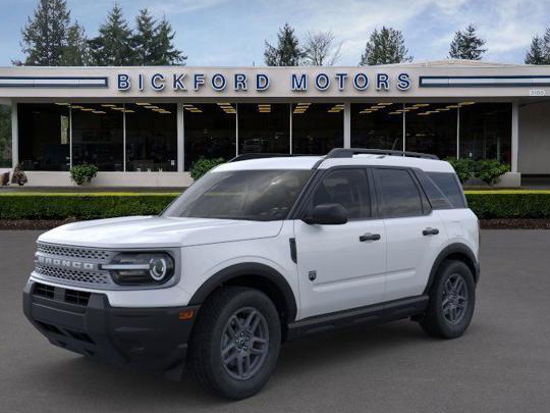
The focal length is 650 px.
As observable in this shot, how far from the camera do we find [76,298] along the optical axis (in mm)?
4590

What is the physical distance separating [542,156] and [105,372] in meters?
35.7

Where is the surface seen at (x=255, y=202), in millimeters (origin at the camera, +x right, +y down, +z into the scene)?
(-168, -35, 5464)

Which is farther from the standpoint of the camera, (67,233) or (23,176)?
(23,176)

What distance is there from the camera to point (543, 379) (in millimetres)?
5245

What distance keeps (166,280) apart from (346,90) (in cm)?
2377

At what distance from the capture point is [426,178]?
6.65 m

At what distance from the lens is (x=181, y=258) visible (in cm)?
438

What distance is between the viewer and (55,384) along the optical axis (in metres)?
5.06

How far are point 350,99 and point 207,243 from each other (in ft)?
80.2

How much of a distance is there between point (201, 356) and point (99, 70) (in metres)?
24.7

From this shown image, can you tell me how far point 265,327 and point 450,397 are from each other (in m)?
1.46

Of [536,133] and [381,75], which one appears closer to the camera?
[381,75]

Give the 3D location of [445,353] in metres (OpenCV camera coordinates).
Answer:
(1.59, 1.36, 6.04)

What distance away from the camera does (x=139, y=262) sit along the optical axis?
4355mm

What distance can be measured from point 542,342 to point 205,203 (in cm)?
356

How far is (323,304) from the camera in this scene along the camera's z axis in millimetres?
5267

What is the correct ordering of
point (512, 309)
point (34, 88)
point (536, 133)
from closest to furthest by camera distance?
point (512, 309), point (34, 88), point (536, 133)

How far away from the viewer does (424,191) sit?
258 inches

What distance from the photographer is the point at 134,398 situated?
477 centimetres

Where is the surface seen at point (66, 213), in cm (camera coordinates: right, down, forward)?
(-561, 19, 1733)

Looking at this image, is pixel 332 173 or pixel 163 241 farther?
pixel 332 173

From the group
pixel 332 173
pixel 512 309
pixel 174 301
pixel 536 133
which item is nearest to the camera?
pixel 174 301
